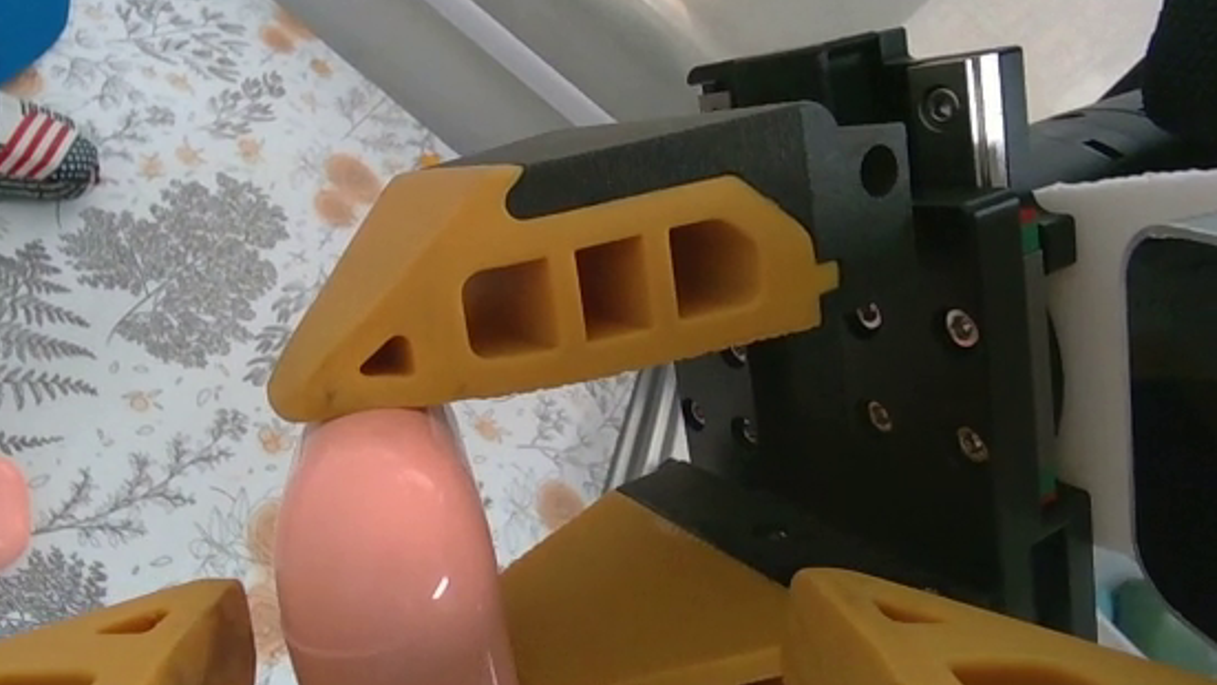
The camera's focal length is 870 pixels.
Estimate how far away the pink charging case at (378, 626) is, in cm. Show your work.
True size ~ 2.0 cm
Endpoints: (286, 643), (502, 605)
Size in the image = sqrt((502 - 286)**2 + (643 - 605)**2) = 219 px
Distance = focal length * true size / size in the image = 870 * 2.0 / 219 = 7.9 cm
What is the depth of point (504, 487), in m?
0.505
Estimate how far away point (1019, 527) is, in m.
0.112
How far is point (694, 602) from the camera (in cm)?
11.8
